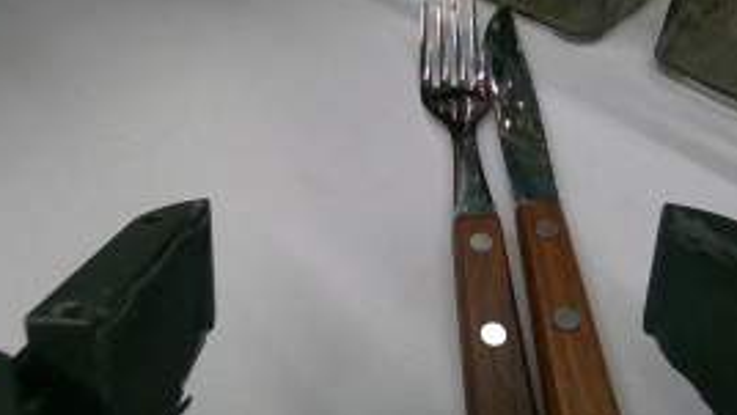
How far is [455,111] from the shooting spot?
0.197 metres

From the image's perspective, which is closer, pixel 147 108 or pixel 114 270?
pixel 114 270

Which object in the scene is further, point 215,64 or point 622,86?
point 215,64

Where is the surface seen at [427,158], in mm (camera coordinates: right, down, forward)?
(19, -16, 189)

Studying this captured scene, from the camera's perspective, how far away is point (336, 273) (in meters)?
0.163

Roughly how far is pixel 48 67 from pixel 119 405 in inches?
8.55

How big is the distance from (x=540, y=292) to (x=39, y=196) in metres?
0.156

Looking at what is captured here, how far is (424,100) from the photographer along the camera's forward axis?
205 millimetres

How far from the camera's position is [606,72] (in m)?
0.211

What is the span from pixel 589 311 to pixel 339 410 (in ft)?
0.205

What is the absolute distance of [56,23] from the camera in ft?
0.863

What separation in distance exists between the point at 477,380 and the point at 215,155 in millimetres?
114

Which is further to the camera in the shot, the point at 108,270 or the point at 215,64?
the point at 215,64

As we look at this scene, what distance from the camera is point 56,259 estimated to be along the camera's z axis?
0.174 meters

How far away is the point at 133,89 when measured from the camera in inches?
8.89

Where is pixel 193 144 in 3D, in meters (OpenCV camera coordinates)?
(-0.059, -0.022, 0.202)

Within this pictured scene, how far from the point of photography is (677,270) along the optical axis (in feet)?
0.293

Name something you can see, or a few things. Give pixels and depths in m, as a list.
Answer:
- knife [537, 259]: 0.150 m
- fork [468, 259]: 0.152 m
